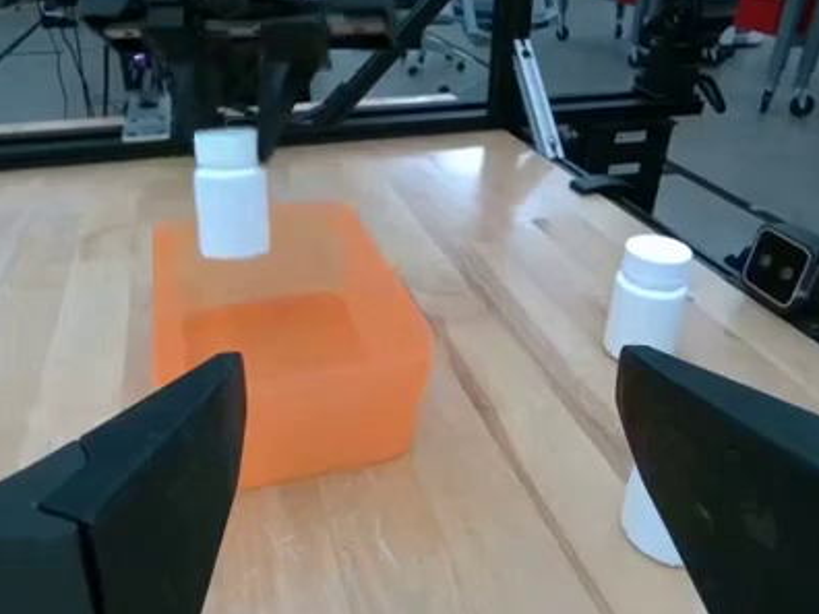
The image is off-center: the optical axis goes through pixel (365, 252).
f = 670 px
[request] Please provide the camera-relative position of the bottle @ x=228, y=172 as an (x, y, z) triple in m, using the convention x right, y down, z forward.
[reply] -0.074, -0.044, 0.365
